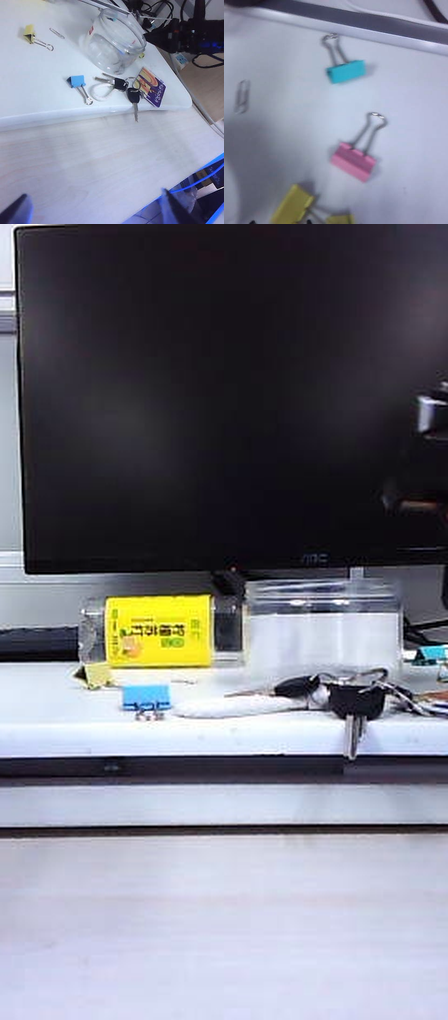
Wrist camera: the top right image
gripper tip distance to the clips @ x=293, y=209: 5 centimeters
